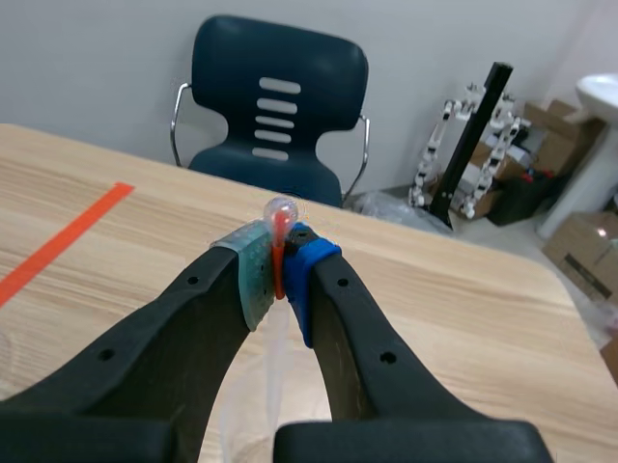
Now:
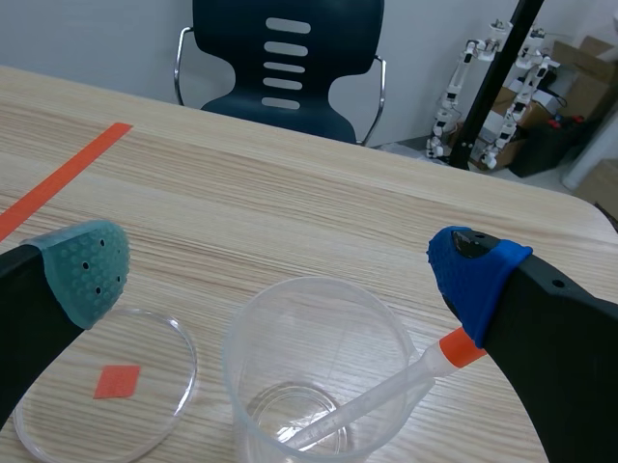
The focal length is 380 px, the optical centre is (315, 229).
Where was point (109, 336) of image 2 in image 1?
hidden
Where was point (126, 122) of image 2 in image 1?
[129, 182]
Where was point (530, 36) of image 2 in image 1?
[502, 99]
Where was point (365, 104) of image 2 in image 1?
[349, 157]
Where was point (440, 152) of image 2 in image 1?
[421, 202]
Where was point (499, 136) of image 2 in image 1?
[477, 188]
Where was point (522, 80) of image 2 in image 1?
[497, 136]
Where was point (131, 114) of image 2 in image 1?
[133, 175]
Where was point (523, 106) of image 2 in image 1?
[498, 161]
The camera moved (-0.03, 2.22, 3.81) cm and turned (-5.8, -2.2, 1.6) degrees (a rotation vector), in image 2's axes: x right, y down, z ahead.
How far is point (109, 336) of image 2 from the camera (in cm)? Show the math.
Same point in image 1: hidden, so can't triangulate
Estimated depth ≈ 23.5 cm
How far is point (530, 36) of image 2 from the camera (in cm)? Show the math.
Same point in image 1: (502, 99)
Lens distortion: small
Corrected for the turn = (502, 99) rotated by (5.8, 2.2, -1.6) degrees = (524, 45)
Disparity in y = 45 - 36 = 9 px, too small to triangulate
Estimated depth ≈ 137.2 cm
